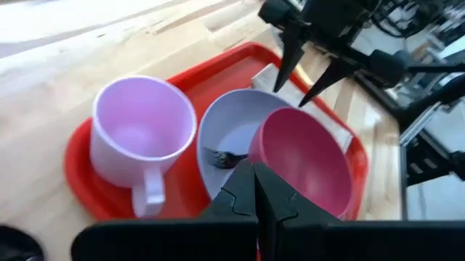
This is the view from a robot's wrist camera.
**Question:** Camera-to-mug range?
**Answer:** 27.4cm

**Question:** Estimate the physical length of the mug from the picture.
**Answer:** 11.1cm

**Question:** is the mug thinner than 16cm across
True or false?
**Answer:** true

